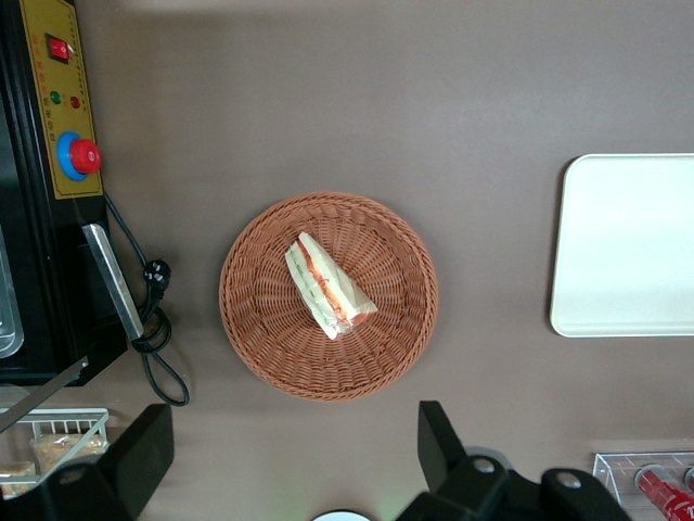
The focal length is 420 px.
Does the basket seen at (x=261, y=359) lie beyond 0.87 meters of the camera? Answer yes or no. Answer "n/a" if you can't see it.
Answer: no
